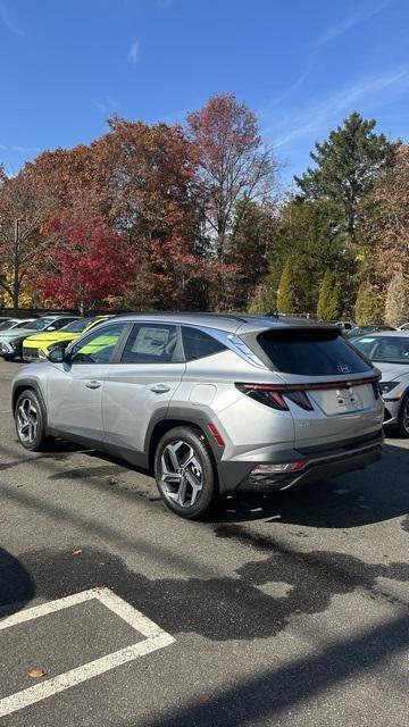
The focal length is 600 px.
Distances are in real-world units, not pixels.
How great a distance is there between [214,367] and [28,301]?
1708 inches

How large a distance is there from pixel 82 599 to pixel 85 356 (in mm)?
2964

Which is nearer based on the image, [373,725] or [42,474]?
[373,725]

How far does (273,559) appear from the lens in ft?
13.3

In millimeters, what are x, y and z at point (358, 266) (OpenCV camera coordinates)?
(10865, -6856, 42062)

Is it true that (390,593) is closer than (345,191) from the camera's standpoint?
Yes

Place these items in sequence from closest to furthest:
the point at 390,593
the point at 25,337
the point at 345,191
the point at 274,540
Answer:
the point at 390,593
the point at 274,540
the point at 25,337
the point at 345,191

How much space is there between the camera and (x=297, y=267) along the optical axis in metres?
41.9

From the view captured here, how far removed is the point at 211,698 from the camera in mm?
2615

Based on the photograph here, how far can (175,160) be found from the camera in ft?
129

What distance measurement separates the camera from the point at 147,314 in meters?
5.59

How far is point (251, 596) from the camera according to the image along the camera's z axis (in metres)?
3.52

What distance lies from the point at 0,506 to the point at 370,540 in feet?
9.94

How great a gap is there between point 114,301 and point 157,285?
3.75m

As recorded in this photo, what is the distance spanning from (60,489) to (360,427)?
276cm

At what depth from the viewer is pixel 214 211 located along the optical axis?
138 ft

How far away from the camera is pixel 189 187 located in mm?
40844

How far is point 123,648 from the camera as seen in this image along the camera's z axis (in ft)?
9.77

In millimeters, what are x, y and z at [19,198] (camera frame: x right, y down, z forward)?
(-10649, -9535, 34375)

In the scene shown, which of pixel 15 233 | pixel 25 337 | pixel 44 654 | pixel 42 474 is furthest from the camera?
pixel 15 233

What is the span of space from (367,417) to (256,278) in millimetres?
42590

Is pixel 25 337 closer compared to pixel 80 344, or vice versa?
pixel 80 344

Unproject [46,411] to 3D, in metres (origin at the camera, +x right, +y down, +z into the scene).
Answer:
(-1.70, 0.52, 6.39)
